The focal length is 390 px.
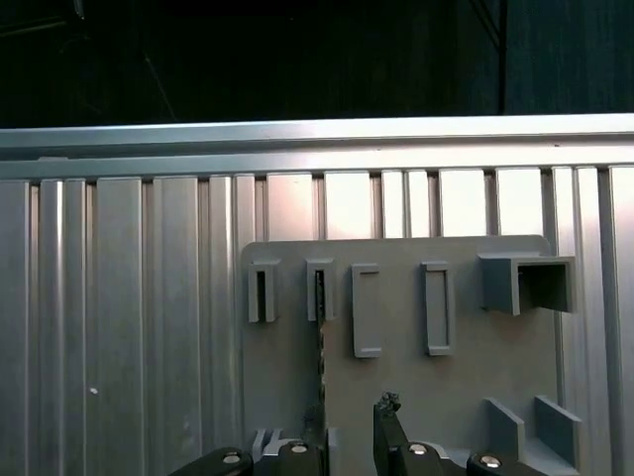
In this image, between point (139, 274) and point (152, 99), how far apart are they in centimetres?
93.3

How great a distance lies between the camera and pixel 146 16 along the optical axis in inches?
41.52

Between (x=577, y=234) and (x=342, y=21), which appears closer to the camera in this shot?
(x=577, y=234)

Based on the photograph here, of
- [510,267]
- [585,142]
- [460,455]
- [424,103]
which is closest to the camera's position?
[510,267]

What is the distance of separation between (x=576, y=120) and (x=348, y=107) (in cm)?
82.4

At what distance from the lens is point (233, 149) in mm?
274

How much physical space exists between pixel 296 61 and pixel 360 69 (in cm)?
17.1

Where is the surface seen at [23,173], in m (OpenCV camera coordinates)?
(-0.202, -0.049, 0.269)

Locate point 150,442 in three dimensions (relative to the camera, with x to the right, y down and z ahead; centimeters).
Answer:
(-11.3, 13.6, 26.5)

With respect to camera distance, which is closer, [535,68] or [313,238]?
[313,238]

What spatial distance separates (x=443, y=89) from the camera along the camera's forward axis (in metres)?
1.045

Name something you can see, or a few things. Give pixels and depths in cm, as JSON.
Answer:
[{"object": "grey holder plate", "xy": [466, 377], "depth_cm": 26.0}]

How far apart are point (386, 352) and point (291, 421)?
0.078 m

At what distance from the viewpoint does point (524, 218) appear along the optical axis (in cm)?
26.9

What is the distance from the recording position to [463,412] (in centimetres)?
25.9

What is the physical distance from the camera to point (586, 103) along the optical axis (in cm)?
104.7

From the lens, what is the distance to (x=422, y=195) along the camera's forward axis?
0.271 m

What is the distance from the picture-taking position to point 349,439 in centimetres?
25.9
